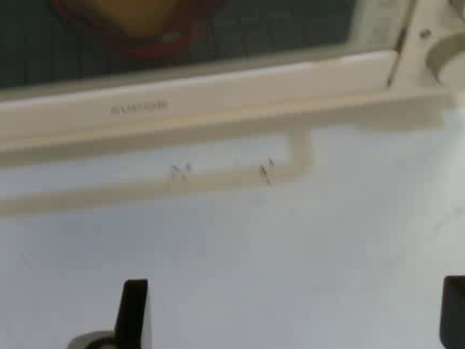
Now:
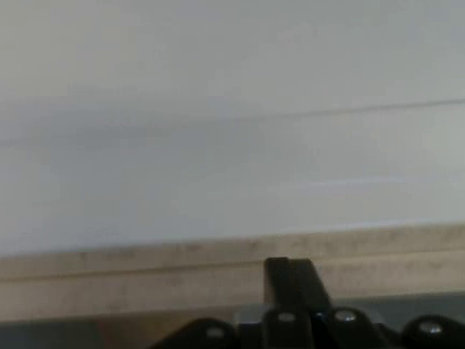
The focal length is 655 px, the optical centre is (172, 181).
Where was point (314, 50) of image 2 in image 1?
out of view
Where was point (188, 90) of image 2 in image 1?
out of view
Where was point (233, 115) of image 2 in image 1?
out of view
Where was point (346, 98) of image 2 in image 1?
out of view
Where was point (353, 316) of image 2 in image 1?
on the gripper
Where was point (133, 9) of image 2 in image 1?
out of view
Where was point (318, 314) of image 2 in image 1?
on the gripper
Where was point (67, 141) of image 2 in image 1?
out of view
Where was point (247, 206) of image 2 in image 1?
out of view
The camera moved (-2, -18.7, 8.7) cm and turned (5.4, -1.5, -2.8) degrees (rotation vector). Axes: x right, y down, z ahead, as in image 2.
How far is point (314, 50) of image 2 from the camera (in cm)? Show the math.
Match in image 1: out of view, so can't triangulate
Depth by eye ≈ 29.4 cm
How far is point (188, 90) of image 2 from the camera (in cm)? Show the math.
Match in image 1: out of view, so can't triangulate
Depth by eye ≈ 28.5 cm
